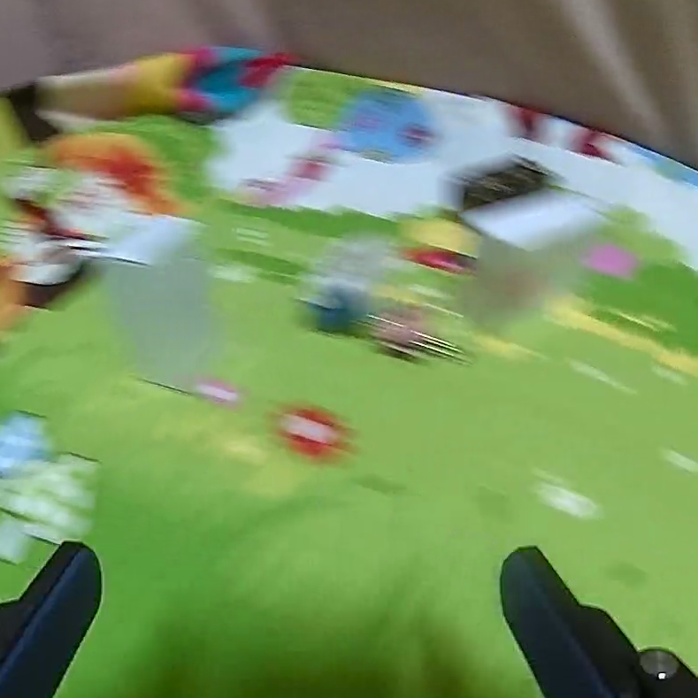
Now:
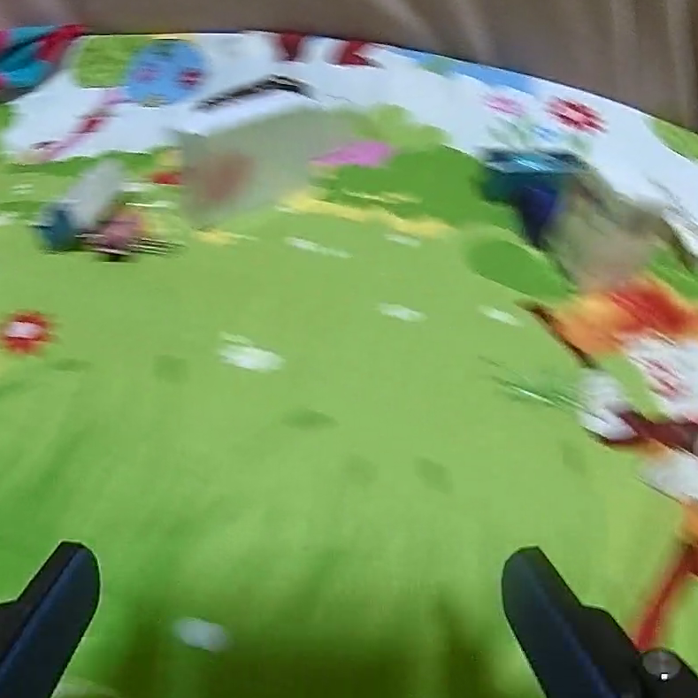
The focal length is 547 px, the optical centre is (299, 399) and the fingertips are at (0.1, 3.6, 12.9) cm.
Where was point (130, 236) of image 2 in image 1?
[411, 331]
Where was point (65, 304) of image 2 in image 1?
[354, 405]
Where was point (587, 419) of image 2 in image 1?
out of view
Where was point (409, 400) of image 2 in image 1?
[697, 555]
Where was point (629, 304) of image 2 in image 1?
out of view
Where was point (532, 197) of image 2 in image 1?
out of view
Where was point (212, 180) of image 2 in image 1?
[495, 279]
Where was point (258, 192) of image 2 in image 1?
[531, 297]
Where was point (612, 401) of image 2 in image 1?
out of view
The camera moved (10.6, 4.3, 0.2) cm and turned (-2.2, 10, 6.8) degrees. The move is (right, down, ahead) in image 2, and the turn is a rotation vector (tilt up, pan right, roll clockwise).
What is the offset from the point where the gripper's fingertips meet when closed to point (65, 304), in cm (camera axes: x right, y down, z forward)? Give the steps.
In image 1: (354, 405)
Lens distortion: too large to triangulate
Depth by eye ≈ 27.5 cm
Right of the camera ≈ -12.8 cm
Down from the camera ≈ -5.2 cm
Offset = (right, down, depth) - fingertips = (-12.8, -5.2, 27.5) - (0.1, 3.6, 12.9) = (-12.9, -8.8, 14.6) cm
Between the fingers? no
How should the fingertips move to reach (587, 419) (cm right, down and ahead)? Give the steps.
In image 1: out of view, so can't triangulate
Depth by eye ≈ 21.2 cm
Right of the camera ≈ 12.4 cm
Down from the camera ≈ 0.9 cm
Offset = (right, down, depth) - fingertips = (12.4, 0.9, 21.2) - (0.1, 3.6, 12.9) = (12.3, -2.7, 8.3) cm
Between the fingers? no
